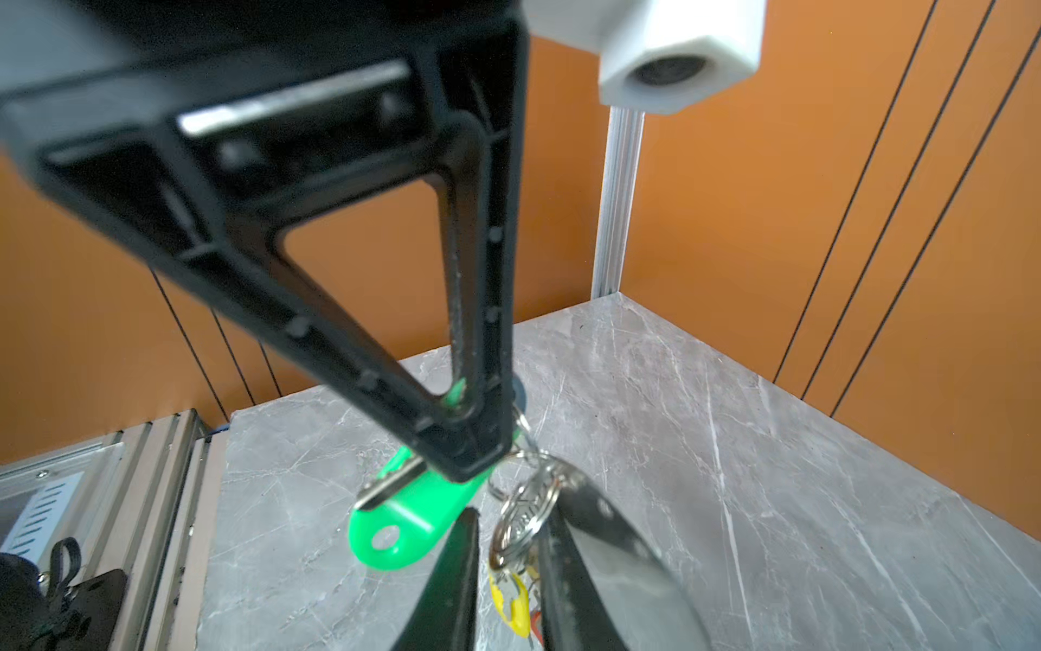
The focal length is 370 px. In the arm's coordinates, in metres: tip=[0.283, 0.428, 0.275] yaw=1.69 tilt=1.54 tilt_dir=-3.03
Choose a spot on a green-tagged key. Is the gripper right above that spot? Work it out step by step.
Green-tagged key: pixel (411, 524)
Going straight down, the gripper lands at: (503, 522)
Gap right in the picture ≈ -0.020 m
Gap up in the picture ≈ -0.009 m
Picture right, in the arm's axes = (cos(yaw), sin(yaw)) = (cos(1.69), sin(1.69)) = (-0.119, 0.993)
Picture up, in the arm's axes = (-sin(yaw), cos(yaw)) = (-0.993, -0.119)
Move = gap right × picture right + gap up × picture up = -0.020 × (-0.119, 0.993) + (-0.009) × (-0.993, -0.119) = (0.011, -0.019) m
Target = tip + move = (0.283, 0.428) + (0.011, -0.019) = (0.294, 0.409) m
Distance to move = √(0.011² + (-0.019)²) = 0.022 m
Lined up (within 0.02 m)? 0.022 ≥ 0.02, so no
